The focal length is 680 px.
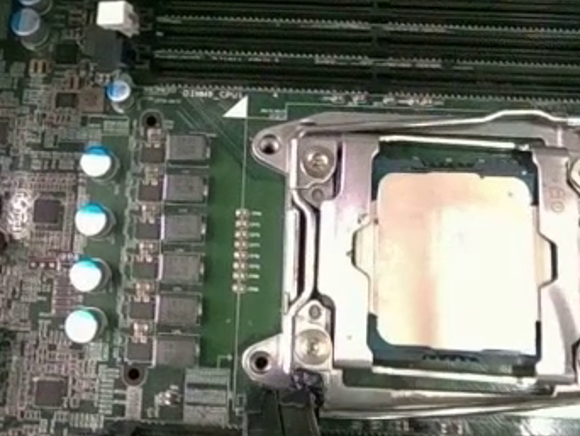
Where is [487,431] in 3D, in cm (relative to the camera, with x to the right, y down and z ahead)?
(4.8, 5.2, 17.5)

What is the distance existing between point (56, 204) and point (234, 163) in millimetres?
49

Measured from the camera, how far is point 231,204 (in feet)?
0.59

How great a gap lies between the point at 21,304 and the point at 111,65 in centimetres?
6.7

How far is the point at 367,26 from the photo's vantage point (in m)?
0.19

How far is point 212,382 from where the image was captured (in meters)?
0.17

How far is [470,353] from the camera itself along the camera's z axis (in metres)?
0.17

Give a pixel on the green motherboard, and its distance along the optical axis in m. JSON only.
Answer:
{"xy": [36, 216], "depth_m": 0.176}

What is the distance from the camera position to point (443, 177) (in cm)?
17.5

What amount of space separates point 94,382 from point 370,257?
7.7 centimetres

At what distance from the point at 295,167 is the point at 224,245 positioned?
2.8 cm

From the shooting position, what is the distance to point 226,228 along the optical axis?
17.9 centimetres

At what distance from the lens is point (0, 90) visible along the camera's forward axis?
0.588ft

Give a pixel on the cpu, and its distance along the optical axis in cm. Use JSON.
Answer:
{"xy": [457, 253], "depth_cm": 17.3}

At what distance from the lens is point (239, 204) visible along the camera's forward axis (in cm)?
17.9

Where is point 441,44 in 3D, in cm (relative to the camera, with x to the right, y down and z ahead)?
(4.2, -4.8, 18.5)
